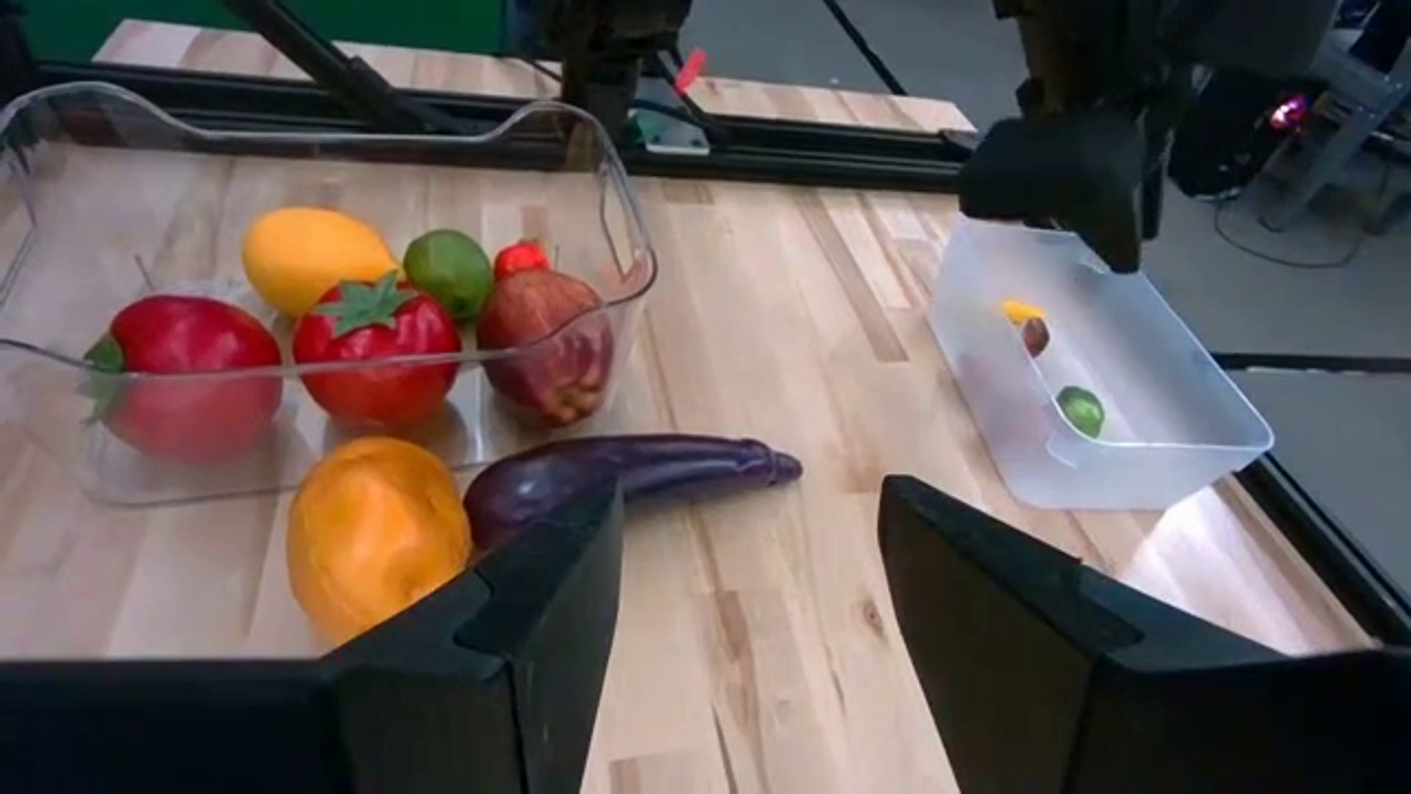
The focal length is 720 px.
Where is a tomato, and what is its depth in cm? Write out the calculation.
Location: (192, 420)
Endpoints: (184, 296), (184, 462)
Span in pixels = 462 - 296 = 166 px
True span ≈ 6.7 cm
Depth = focal length × true span / span in pixels = 720 × 6.7 / 166 = 29.1 cm
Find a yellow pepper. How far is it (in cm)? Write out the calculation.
Location: (380, 526)
Endpoints: (289, 578), (453, 479)
Span in pixels = √((453 - 289)² + (578 - 479)²) = 192 px
True span ≈ 6.9 cm
Depth = focal length × true span / span in pixels = 720 × 6.9 / 192 = 25.9 cm
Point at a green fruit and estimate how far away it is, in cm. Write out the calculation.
Location: (1085, 404)
Endpoints: (1063, 389), (1102, 428)
Span in pixels = √((1102 - 1063)² + (428 - 389)²) = 55 px
True span ≈ 3.1 cm
Depth = focal length × true span / span in pixels = 720 × 3.1 / 55 = 40.6 cm
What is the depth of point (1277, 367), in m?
2.084
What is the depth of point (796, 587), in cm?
33.3
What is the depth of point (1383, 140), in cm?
267.2
